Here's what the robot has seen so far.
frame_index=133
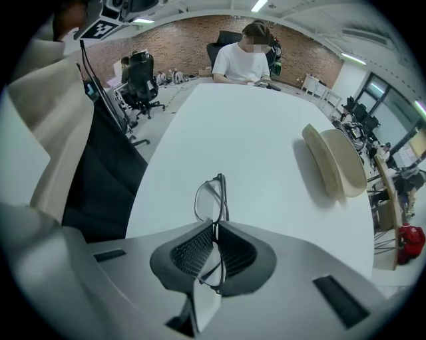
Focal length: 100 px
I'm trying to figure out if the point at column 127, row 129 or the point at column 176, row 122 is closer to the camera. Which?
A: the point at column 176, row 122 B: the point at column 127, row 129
A

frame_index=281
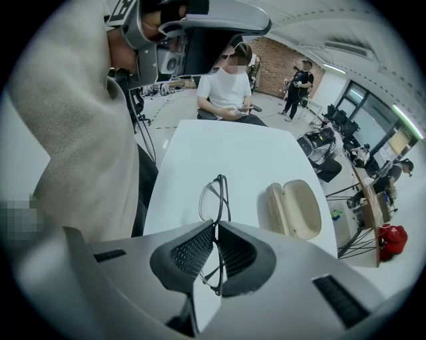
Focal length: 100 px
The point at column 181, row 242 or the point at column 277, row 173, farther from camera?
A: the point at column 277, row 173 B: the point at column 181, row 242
A

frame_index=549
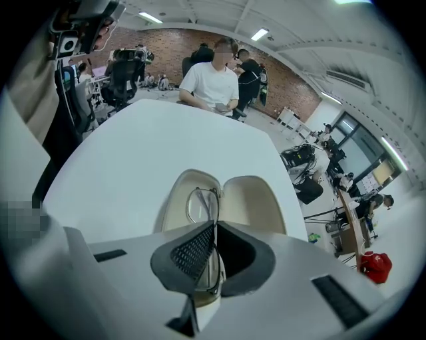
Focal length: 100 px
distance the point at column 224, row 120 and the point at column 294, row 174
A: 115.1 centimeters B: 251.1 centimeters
A

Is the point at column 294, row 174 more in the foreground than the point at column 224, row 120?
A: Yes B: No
B

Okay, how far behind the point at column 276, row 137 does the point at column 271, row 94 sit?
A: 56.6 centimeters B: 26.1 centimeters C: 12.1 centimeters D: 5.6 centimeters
A

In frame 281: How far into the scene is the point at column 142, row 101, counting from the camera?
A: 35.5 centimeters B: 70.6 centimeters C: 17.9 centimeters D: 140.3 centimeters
D

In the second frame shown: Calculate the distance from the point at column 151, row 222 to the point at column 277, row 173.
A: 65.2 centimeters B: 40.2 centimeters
B

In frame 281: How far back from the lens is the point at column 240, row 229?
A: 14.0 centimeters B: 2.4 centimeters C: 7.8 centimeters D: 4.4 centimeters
C

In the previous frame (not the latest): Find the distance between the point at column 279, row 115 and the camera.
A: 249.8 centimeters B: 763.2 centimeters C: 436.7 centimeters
A

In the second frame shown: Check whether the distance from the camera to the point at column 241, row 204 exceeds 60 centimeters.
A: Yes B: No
B

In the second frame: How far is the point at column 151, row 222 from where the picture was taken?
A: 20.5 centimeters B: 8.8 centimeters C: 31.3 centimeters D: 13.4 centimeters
A

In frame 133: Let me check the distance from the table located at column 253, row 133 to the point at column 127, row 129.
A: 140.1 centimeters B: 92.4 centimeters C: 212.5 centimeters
A

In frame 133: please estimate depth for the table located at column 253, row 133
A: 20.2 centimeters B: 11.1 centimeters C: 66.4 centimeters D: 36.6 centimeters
A

